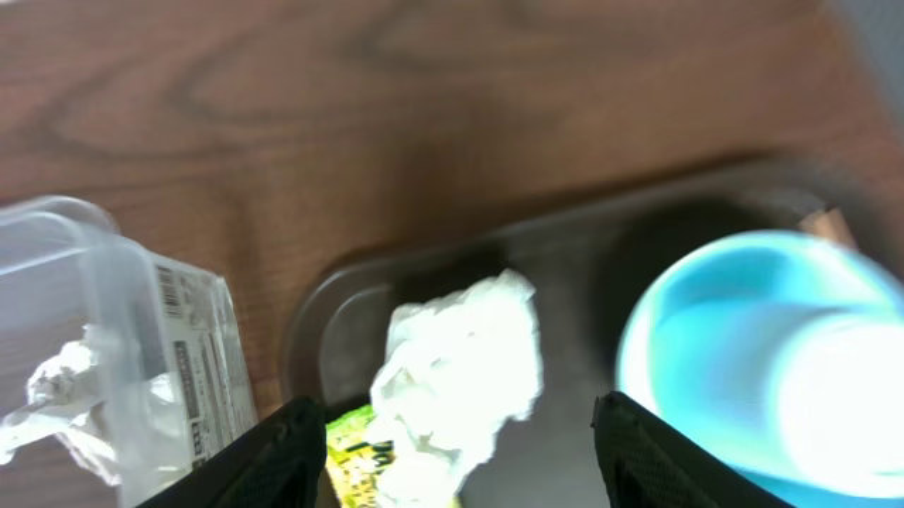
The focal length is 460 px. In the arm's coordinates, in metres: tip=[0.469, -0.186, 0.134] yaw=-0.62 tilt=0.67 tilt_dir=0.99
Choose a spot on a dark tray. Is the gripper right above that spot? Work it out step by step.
Dark tray: pixel (591, 251)
Spot straight below the gripper: (460, 385)
Offset right in the picture: about 0.067 m
Offset up in the picture: about 0.066 m
Picture right, in the arm's axes = (cos(yaw), sin(yaw)) = (cos(-0.62), sin(-0.62)) = (0.814, -0.581)
Picture up, in the arm's axes = (-sin(yaw), cos(yaw)) = (0.581, 0.814)
Move = offset right * picture right + offset up * picture up = 0.067 * (0.814, -0.581) + 0.066 * (0.581, 0.814) = (0.093, 0.015) m
Target = tip + move = (0.469, -0.186) + (0.093, 0.015) = (0.562, -0.171) m
Distance to move = sqrt(0.093^2 + 0.015^2) = 0.094 m
Lined up (within 0.02 m)? 0.094 >= 0.02, so no
